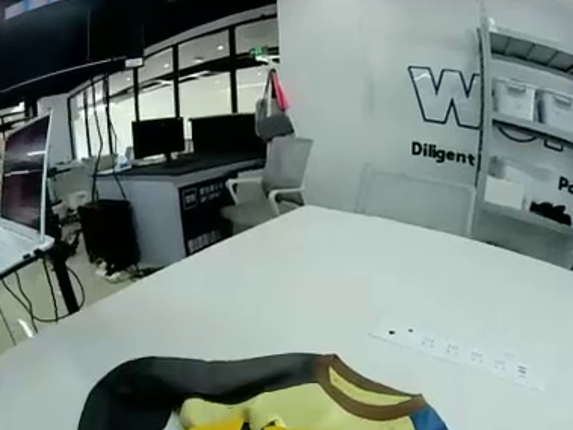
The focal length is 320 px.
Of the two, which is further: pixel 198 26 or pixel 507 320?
pixel 198 26

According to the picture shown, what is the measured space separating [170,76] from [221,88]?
98.9 cm

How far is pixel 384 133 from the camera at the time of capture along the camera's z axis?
2.495 metres

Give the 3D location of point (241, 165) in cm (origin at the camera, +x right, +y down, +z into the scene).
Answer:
(-35.1, -39.8, 251.8)

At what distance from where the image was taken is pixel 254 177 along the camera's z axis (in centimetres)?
243.6

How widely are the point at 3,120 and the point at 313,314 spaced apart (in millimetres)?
7104

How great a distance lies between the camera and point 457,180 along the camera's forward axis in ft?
7.507

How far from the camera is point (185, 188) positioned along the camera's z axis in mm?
2105

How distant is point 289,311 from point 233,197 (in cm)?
192.1

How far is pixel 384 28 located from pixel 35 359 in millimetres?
2877

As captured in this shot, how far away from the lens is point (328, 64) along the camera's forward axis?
8.135 feet

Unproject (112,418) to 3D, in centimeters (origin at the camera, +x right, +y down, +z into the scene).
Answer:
(-18.1, 20.7, 24.6)

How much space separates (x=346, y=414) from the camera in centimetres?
29.5

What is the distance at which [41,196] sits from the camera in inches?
17.45

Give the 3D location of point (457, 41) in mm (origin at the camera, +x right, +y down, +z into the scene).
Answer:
(1376, -1445, 2017)

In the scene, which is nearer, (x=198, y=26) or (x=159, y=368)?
(x=159, y=368)

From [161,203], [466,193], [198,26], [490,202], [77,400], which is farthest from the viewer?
[198,26]

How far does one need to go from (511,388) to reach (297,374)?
311mm

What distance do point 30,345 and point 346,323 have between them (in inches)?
20.77

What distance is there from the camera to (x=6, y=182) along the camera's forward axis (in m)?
0.555

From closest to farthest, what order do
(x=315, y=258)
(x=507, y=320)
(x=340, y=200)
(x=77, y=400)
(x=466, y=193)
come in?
(x=77, y=400) < (x=507, y=320) < (x=315, y=258) < (x=466, y=193) < (x=340, y=200)

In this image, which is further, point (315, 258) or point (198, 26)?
point (198, 26)

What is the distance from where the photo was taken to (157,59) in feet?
13.385
